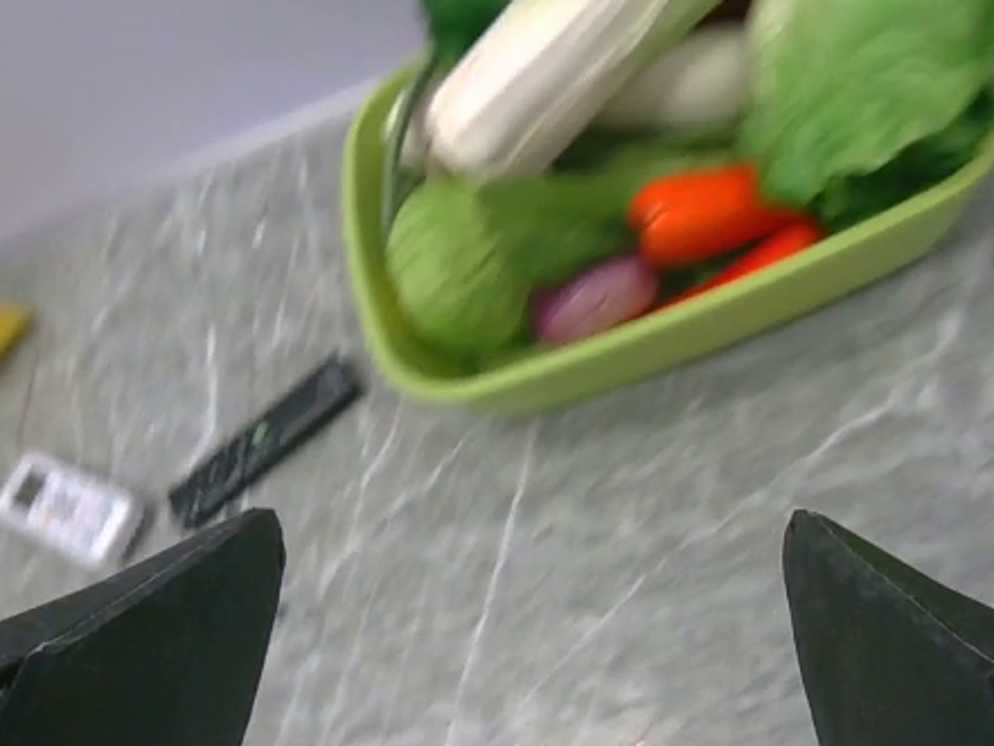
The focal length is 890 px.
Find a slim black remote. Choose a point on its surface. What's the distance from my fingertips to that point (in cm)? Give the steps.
Where the fingertips would meet: pixel (525, 534), depth ≈ 14.9 cm
Slim black remote: pixel (318, 400), depth ≈ 58.1 cm
Ahead = object depth - fingertip depth = 58.1 - 14.9 = 43.2 cm
Right of the fingertips ≈ -15.1 cm
Down from the fingertips ≈ -3.4 cm
Distance = √(ahead² + right² + down²) = √(43.2² + (-15.1)² + (-3.4)²) = 45.9 cm
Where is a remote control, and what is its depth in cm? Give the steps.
Position in the image: (82, 517)
Opposite edges: (52, 547), (87, 474)
Apparent size = √((87 - 52)² + (547 - 474)²) = 81 px
Actual size ≈ 5.4 cm
Depth = focal length · actual size / apparent size = 890 · 5.4 / 81 = 59.3 cm
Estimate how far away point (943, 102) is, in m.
0.386
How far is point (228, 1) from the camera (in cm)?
65.5
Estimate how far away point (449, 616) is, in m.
0.494
